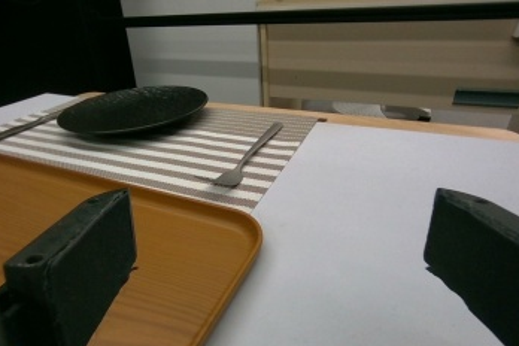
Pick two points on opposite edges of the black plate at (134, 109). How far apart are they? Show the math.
Physical size ≈ 20.2 cm
Opposite edges: (57, 121), (207, 98)
Apparent size = √((207 - 57)² + (121 - 98)²) = 152 px
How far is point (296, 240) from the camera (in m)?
0.231
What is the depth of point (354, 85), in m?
1.388
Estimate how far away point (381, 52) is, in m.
1.278
